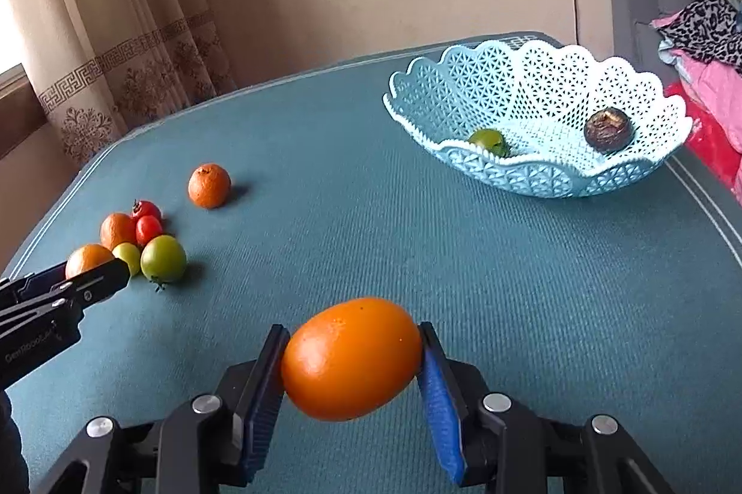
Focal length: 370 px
- which is deeper the light blue lattice basket at (536, 93) or the orange fruit at (356, 353)
- The light blue lattice basket.
- depth from camera for the dark wrinkled fruit at (610, 131)
Report lengths in centimeters.
- 21 cm.
- What's the orange fruit at (356, 353)'s width? Report lengths in centimeters.
- 4 cm.
- The green fruit at (163, 258) is how far from the camera? Report lengths in centimeters.
- 23 cm.
